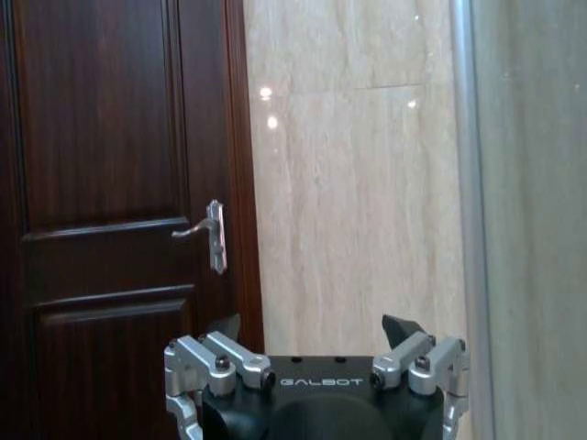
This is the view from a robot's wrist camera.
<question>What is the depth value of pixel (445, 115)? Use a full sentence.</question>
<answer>Measured from the camera, pixel (445, 115) is 0.726 meters away.</answer>
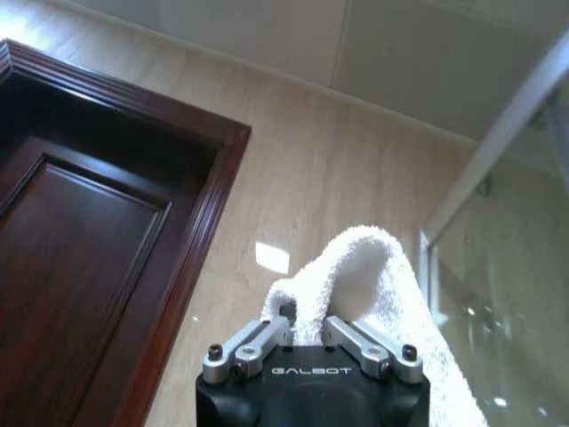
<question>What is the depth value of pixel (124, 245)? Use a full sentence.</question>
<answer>Measured from the camera, pixel (124, 245) is 0.808 meters away.</answer>
